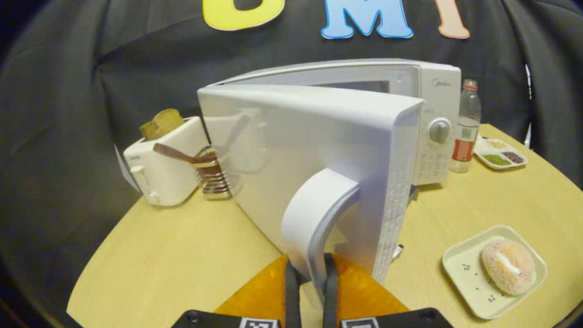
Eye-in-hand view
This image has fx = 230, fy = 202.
closest to lens, the white toaster seen at column 164, row 167 or the small pale plate seen at column 470, row 278 ... small pale plate
sensor-to-drink bottle seen at column 466, row 128 distance (cm) ... 34.9
distance camera to the white microwave seen at column 422, row 91 (cm) ... 28.1
the table seen at column 171, row 257 or the spot at column 316, row 254 in front ... spot at column 316, row 254
farther target (the spot at column 432, row 91, the spot at column 450, row 176) ... spot at column 450, row 176
range to the spot at column 156, row 213 (cm) ... 44.8
how much farther the spot at column 246, row 6 is than the spot at column 369, row 172 (cm) ... 49.7
the spot at column 201, row 82 camera distance (cm) ... 72.2
